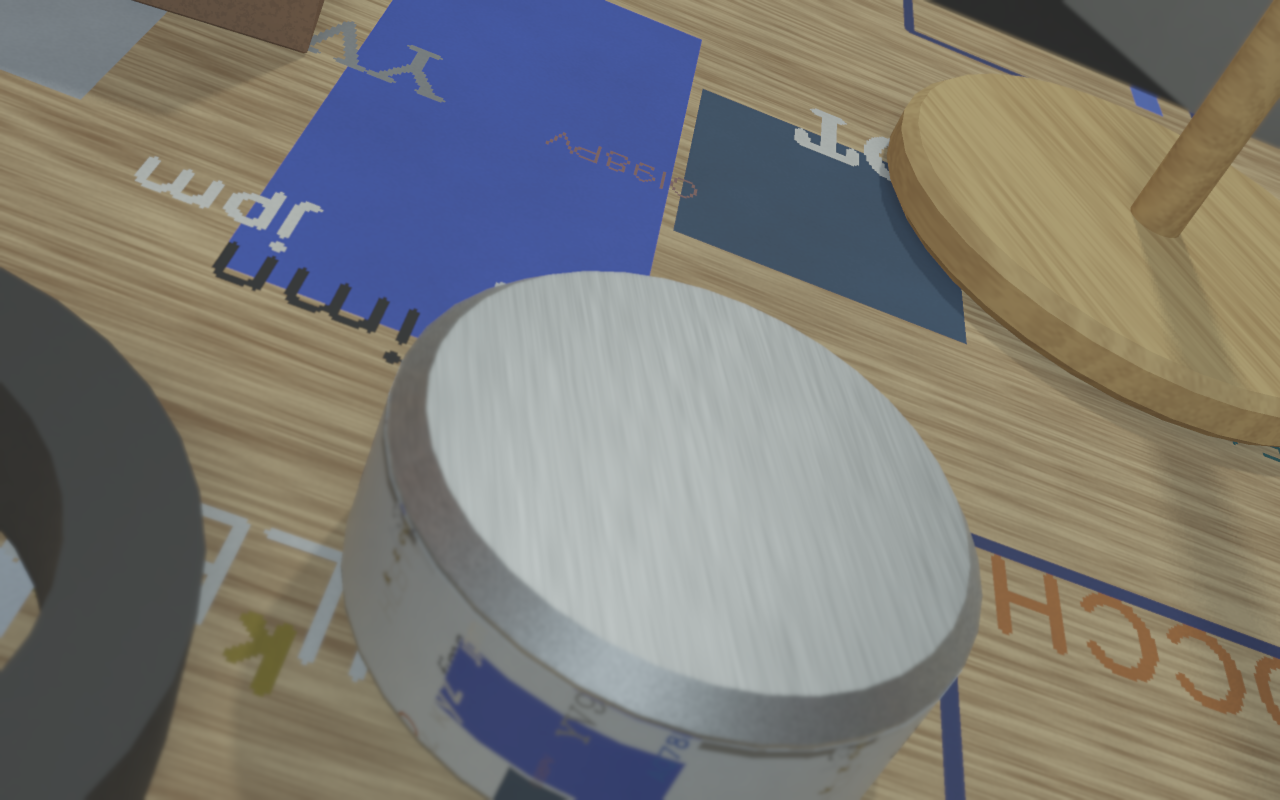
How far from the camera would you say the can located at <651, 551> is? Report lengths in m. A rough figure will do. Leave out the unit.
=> 0.17
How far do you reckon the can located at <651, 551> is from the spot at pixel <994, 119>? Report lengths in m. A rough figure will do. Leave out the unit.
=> 0.23
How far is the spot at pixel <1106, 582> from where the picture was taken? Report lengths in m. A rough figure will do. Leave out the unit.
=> 0.26
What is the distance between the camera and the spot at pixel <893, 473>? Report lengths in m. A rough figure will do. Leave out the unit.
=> 0.20
